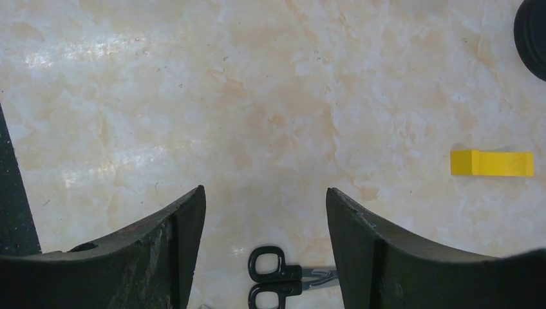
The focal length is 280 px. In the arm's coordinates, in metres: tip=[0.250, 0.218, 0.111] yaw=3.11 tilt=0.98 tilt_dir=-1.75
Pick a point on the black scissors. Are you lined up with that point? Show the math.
Black scissors: at (281, 281)
Spot straight below the gripper: (242, 189)
Gap right in the picture: about 0.035 m
Gap up in the picture: about -0.080 m
Picture right, in the arm's axes = (cos(yaw), sin(yaw)) = (cos(3.11), sin(3.11)) = (-1.000, 0.032)
Picture up, in the arm's axes = (-sin(yaw), cos(yaw)) = (-0.032, -1.000)
Move = gap right * picture right + gap up * picture up = 0.035 * (-1.000, 0.032) + (-0.080) * (-0.032, -1.000) = (-0.032, 0.081) m
New position = tip + move = (0.250, 0.218) + (-0.032, 0.081) = (0.218, 0.299) m
Length of the move = sqrt((-0.032)^2 + 0.081^2) = 0.087 m
Lined up (within 0.02 m)? 0.087 >= 0.02, so no
